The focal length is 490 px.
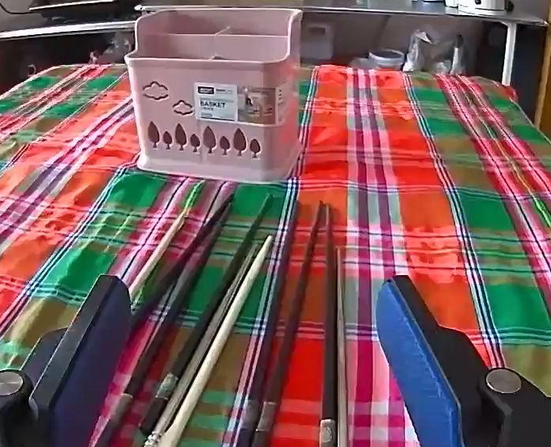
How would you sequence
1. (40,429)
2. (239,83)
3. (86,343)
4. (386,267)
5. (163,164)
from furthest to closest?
(163,164)
(239,83)
(386,267)
(86,343)
(40,429)

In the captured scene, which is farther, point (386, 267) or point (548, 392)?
point (386, 267)

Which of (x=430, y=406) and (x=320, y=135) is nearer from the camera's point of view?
(x=430, y=406)

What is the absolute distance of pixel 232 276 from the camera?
32.0 cm

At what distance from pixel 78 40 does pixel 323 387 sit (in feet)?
5.148

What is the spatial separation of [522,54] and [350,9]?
21.71 inches

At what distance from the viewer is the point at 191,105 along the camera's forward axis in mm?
409

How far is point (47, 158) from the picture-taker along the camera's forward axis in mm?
464

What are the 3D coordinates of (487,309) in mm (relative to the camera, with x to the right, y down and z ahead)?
(133, 57, 286)

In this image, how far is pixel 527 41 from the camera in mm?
1245

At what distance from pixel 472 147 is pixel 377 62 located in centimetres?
122.9

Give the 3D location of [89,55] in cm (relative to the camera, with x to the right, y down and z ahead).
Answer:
(-63.0, -55.9, 149.3)

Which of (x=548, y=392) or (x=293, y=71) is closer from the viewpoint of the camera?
(x=548, y=392)

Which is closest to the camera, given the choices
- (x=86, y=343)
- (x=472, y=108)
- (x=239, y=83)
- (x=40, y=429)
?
(x=40, y=429)

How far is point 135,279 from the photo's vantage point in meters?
0.309

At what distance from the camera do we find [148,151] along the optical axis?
448mm

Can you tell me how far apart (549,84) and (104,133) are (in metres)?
1.323

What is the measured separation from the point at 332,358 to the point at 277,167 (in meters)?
0.210

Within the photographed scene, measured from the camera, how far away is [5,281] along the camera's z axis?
1.000 feet

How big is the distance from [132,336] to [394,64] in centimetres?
153.9

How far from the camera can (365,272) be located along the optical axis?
32.2cm

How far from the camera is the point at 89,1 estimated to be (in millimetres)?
1280

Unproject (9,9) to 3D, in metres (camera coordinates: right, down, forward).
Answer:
(-0.986, -0.772, 1.487)
